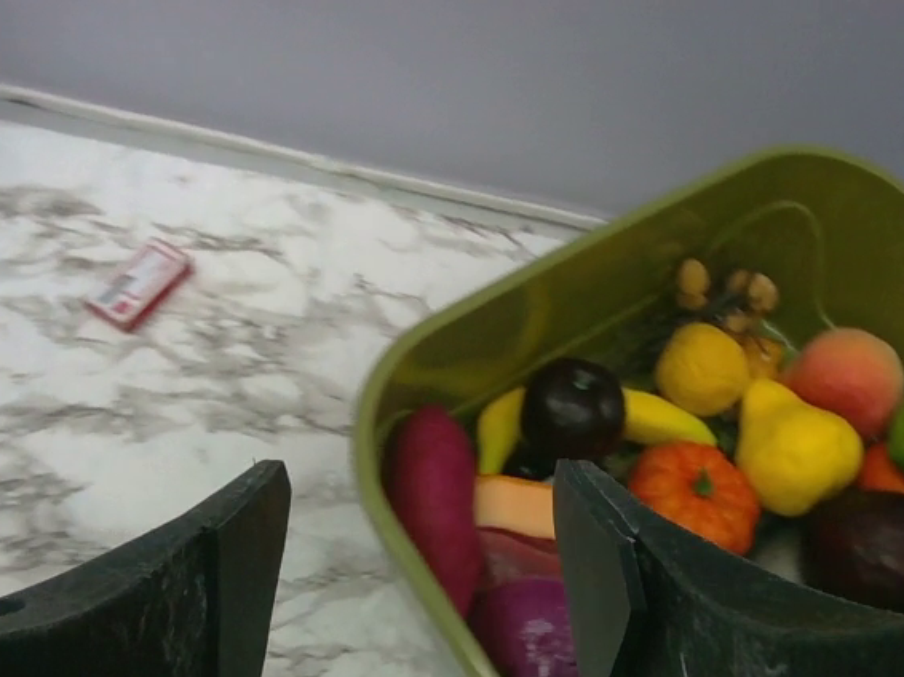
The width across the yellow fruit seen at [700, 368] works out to 6 cm.
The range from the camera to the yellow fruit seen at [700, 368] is 43 cm.
